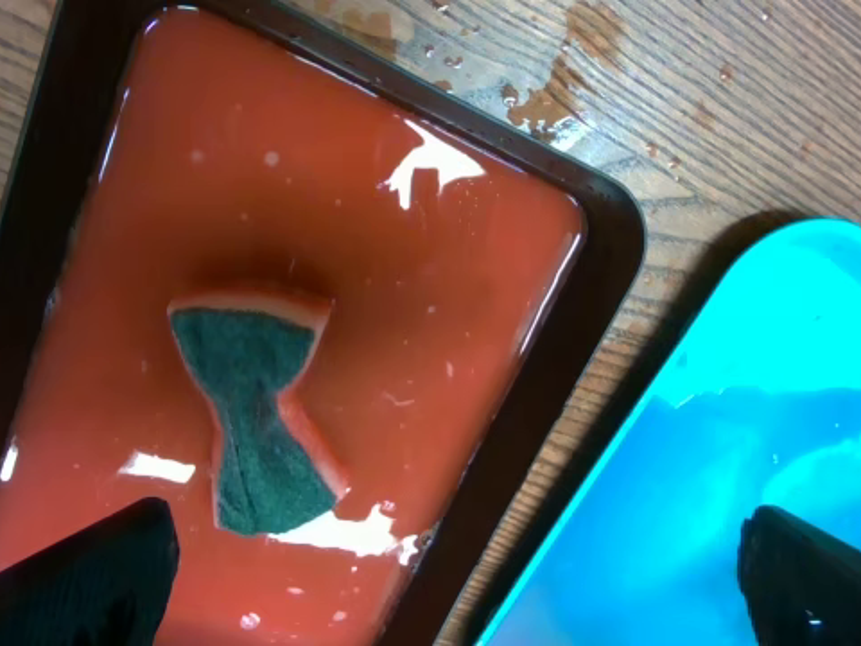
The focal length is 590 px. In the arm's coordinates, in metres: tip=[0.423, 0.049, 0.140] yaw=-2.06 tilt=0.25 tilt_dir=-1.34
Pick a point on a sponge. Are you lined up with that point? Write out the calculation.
Sponge: at (248, 334)
Spot straight below the gripper: (388, 307)
Gap right in the image: about -0.049 m
Gap up in the image: about 0.000 m
Image right, in the arm's axes = (cos(yaw), sin(yaw)) = (cos(-2.06), sin(-2.06)) = (-0.470, -0.883)
Image up, in the arm's axes = (-sin(yaw), cos(yaw)) = (0.883, -0.470)
Move = gap right * image right + gap up * image up = -0.049 * (-0.470, -0.883) + 0.000 * (0.883, -0.470) = (0.023, 0.043) m
Goal = tip + move = (0.423, 0.049) + (0.023, 0.043) = (0.446, 0.092) m
Distance to move = sqrt(0.023^2 + 0.043^2) = 0.049 m
Lined up (within 0.02 m)? 0.049 >= 0.02, so no
